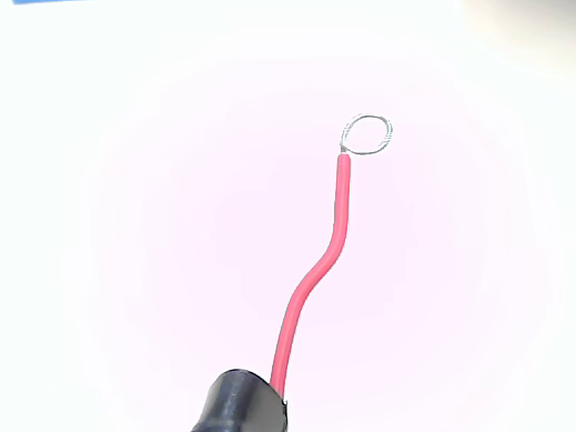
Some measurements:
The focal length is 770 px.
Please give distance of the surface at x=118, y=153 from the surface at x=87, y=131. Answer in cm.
About 2 cm.
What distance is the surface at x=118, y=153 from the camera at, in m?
About 0.29 m.
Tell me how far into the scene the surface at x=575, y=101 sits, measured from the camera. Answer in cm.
About 27 cm.
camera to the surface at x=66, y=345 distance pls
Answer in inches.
About 10 in.
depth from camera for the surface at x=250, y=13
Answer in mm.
About 314 mm.
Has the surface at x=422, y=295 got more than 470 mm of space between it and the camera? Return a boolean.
False
